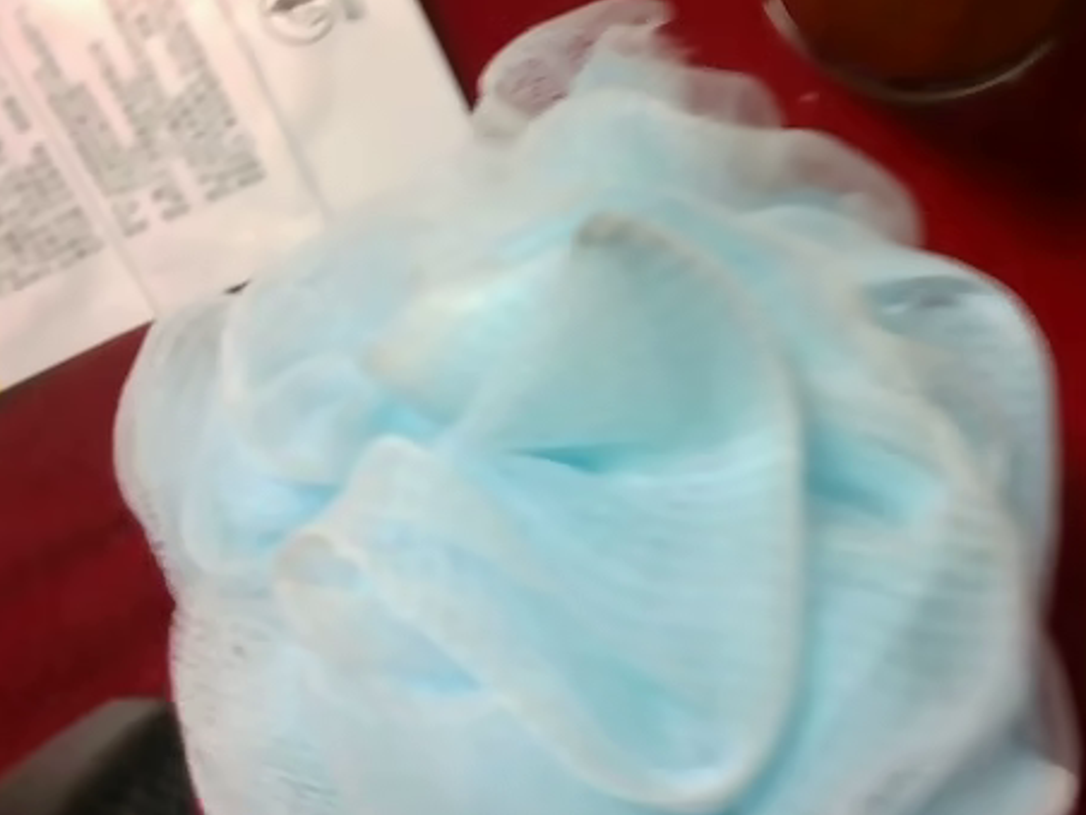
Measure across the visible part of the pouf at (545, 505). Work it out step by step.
Physical size ≈ 12.7 cm
Edge pixels: (147, 531), (1056, 472)
Size in the image = √((1056 - 147)² + (531 - 472)²) = 911 px
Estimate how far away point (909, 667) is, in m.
0.171
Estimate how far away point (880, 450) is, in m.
0.174
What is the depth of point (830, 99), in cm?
27.9
